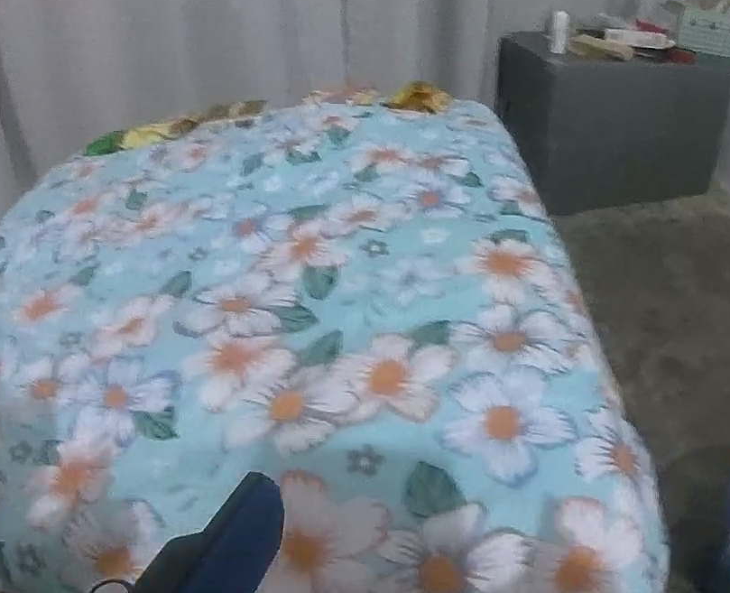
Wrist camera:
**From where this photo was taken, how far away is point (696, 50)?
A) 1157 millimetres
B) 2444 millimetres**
A) 1157 millimetres

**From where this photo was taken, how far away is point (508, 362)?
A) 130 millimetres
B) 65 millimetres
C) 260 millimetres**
C) 260 millimetres

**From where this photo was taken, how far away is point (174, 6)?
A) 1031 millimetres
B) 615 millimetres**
A) 1031 millimetres

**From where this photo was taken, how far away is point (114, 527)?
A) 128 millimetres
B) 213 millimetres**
B) 213 millimetres

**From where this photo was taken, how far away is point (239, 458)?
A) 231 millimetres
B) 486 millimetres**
A) 231 millimetres

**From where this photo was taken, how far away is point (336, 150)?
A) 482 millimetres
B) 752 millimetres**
A) 482 millimetres

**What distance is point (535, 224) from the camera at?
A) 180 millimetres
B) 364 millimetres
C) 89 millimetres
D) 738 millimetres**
B) 364 millimetres

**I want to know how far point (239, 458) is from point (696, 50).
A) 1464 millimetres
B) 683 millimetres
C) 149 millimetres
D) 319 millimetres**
A) 1464 millimetres

